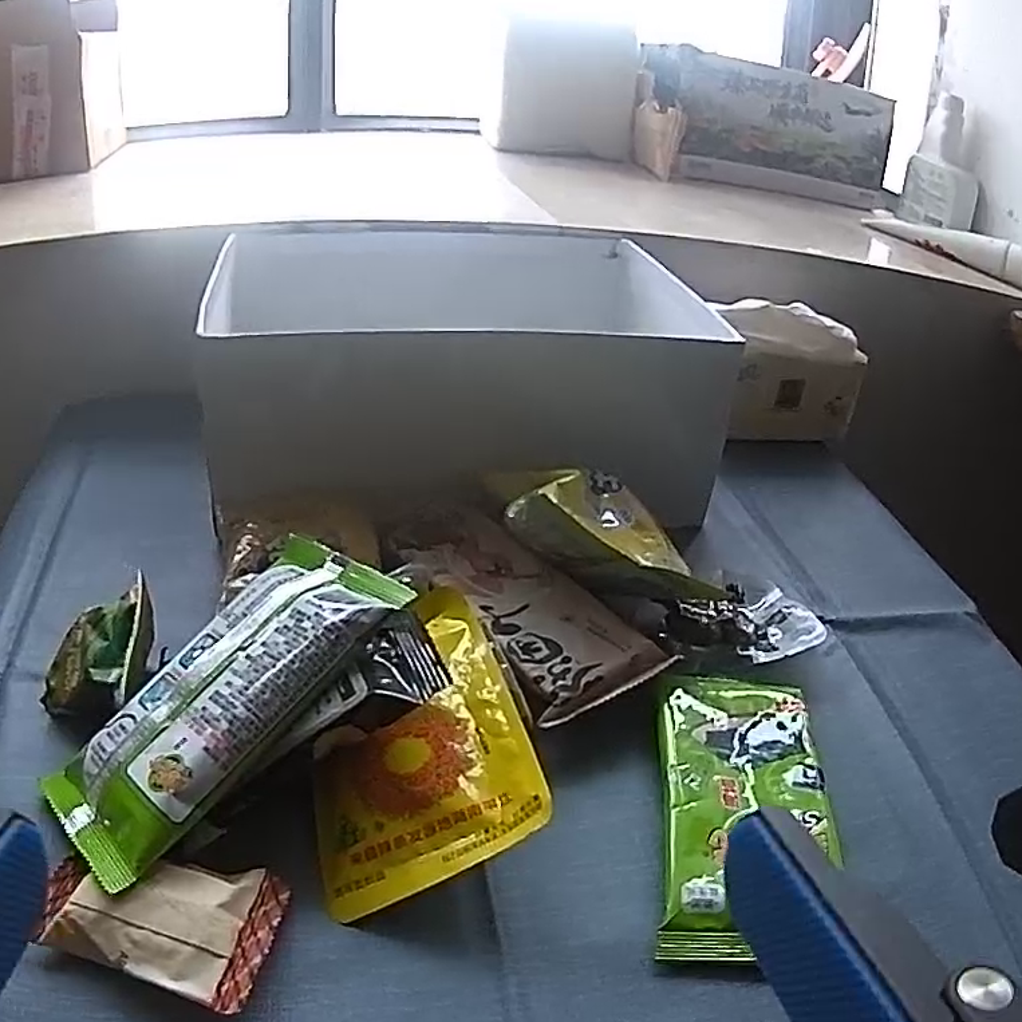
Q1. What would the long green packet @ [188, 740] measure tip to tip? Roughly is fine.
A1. around 6 inches

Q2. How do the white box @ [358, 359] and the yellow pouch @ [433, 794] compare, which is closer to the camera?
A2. The yellow pouch is in front.

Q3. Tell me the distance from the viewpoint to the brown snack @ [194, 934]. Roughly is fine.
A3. Maybe 10 inches.

